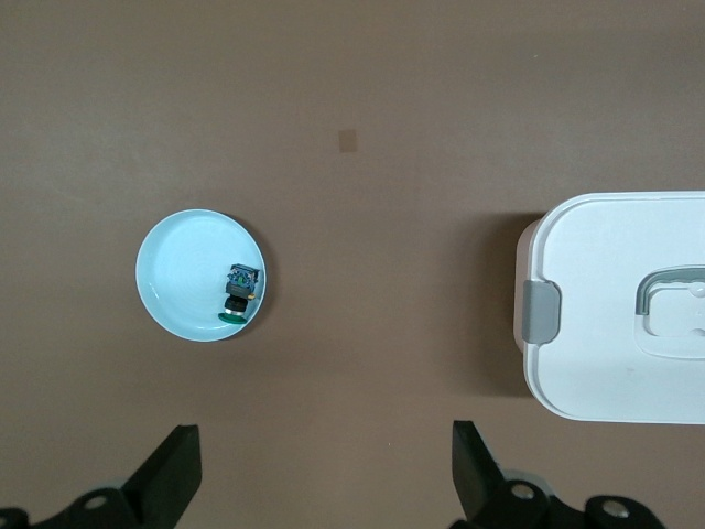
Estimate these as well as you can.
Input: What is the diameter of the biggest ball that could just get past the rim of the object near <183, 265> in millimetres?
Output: around 171 millimetres
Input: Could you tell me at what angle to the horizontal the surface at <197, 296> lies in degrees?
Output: around 1 deg
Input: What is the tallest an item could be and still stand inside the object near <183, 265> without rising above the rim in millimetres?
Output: around 16 millimetres
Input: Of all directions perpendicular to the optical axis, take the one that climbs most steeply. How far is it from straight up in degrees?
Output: around 82 deg
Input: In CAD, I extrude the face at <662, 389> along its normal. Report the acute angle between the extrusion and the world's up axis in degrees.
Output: around 1 deg
